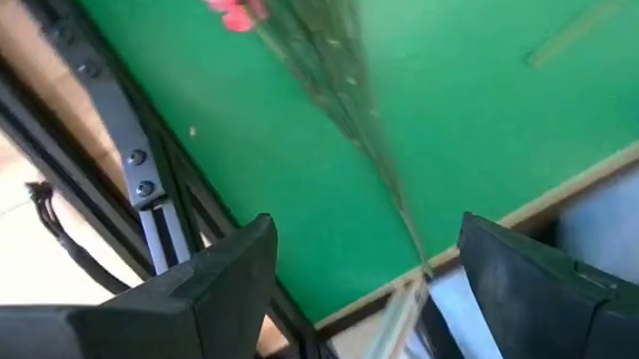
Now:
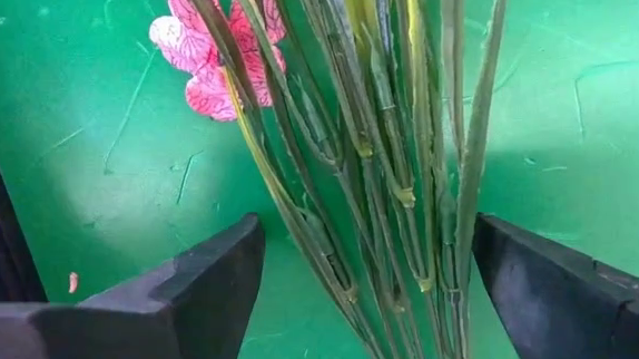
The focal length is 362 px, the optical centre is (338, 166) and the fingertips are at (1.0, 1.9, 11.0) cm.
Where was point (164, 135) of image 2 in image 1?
[218, 45]
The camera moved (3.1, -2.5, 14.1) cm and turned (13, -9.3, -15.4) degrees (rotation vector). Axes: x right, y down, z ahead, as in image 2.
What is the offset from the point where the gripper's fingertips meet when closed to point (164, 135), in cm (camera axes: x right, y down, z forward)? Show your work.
Same point in image 1: (218, 45)
Lens distortion: small
Corrected for the turn = (218, 45) rotated by (-13, 9.3, 15.4) degrees = (307, 116)
Disparity in x = 307 − 164 = 143 px
Pixels from centre = 307 − 338 = -31 px
Depth = (focal length × move right − pixels from centre × move ahead) / disparity = (362 × 3.1 − (-31) × 14.1) / 143 = (1122.2 − (-437.1)) / 143 = 1559.3 / 143 = 10.9 cm
Right of the camera = (x − centre x) × depth / focal length = (164 − 338) × 10.9 / 362 = -5.2 cm
Down from the camera = (y − centre y) × depth / focal length = (135 − 166) × 10.9 / 362 = -0.9 cm
From the fingertips = (right, down, depth) − fingertips = (-5.2, -0.9, 10.9) − (1.0, 1.9, 11.0) = (-6.2, -2.8, -0.1) cm
Between the fingers? no
